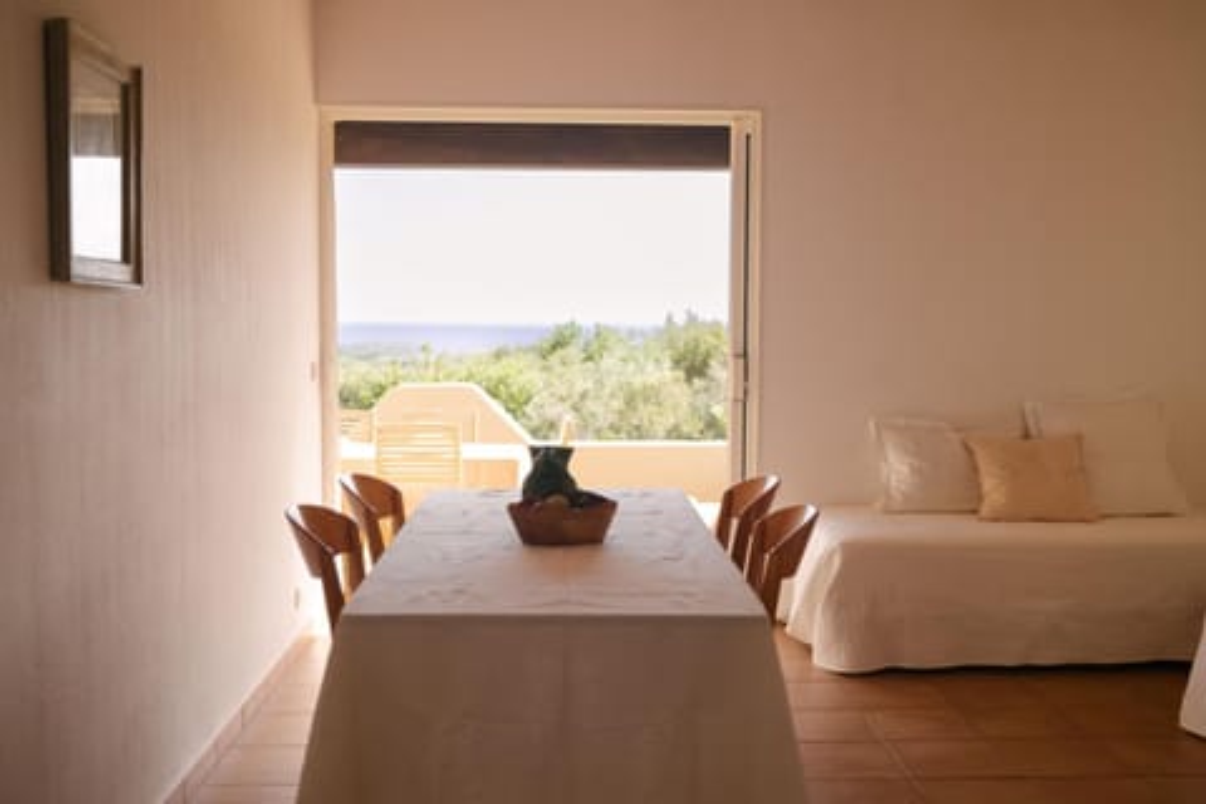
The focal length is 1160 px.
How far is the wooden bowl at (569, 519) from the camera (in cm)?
299.8
